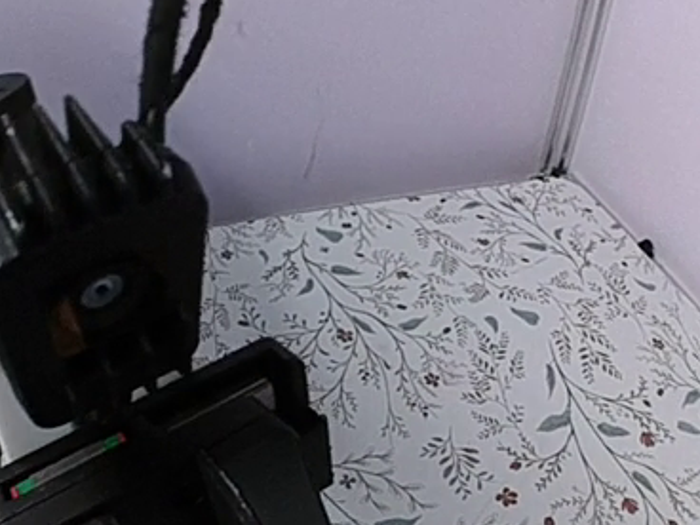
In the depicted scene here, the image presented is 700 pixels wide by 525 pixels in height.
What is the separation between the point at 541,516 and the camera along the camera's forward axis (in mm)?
454

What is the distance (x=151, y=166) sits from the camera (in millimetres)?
84

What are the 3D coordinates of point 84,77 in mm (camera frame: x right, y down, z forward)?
(-271, -194, 612)

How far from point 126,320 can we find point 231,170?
0.66 metres

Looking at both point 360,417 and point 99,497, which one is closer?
point 99,497

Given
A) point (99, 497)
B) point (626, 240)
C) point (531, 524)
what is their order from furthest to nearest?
point (626, 240), point (531, 524), point (99, 497)

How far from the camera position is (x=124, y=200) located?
0.08 meters

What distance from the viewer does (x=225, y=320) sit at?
1.953ft

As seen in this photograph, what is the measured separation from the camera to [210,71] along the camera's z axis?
65.9cm

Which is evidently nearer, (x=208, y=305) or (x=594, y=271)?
(x=208, y=305)

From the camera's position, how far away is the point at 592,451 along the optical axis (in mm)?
504

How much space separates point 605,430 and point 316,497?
466mm

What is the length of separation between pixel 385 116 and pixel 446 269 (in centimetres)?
21.5

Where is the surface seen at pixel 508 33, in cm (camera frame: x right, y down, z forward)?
(19.7, -28.3, 75.2)

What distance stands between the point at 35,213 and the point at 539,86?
2.716 ft

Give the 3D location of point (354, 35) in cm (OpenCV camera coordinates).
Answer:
(0.7, -25.1, 68.9)

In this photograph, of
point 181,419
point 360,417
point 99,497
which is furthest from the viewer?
point 360,417

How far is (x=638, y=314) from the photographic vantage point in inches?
25.16

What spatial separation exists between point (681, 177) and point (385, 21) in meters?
0.38

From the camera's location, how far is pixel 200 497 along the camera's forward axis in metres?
0.14

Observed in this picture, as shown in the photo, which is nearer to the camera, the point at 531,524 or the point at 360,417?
the point at 531,524

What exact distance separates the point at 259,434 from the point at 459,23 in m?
0.68

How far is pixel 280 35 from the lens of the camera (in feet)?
2.17
